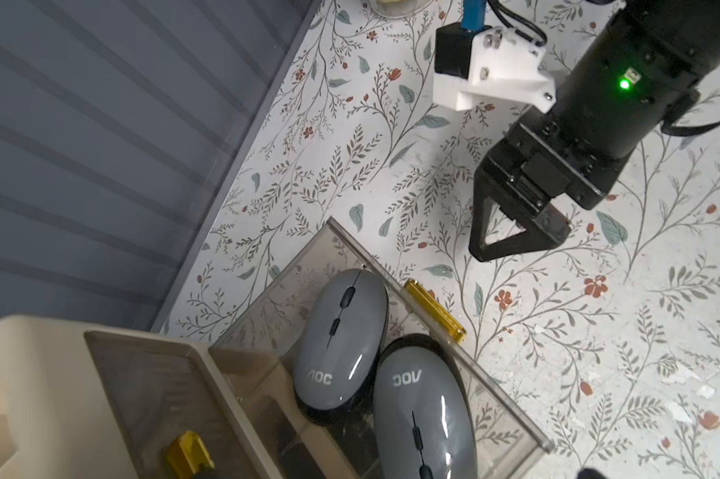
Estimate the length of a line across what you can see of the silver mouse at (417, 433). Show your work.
Actual size: about 5.9 cm
Opposite edges: (377, 439), (471, 425)
Apparent size = sqrt((471 - 377)^2 + (439 - 425)^2) = 95 px
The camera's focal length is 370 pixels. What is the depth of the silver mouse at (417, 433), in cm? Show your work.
Depth = focal length * actual size / apparent size = 370 * 5.9 / 95 = 23.0 cm
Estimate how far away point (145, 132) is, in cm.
42.9
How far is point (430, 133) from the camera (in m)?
0.403
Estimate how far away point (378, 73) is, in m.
0.449
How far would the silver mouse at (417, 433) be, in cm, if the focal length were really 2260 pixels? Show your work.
Depth = focal length * actual size / apparent size = 2260 * 5.9 / 95 = 140.4 cm
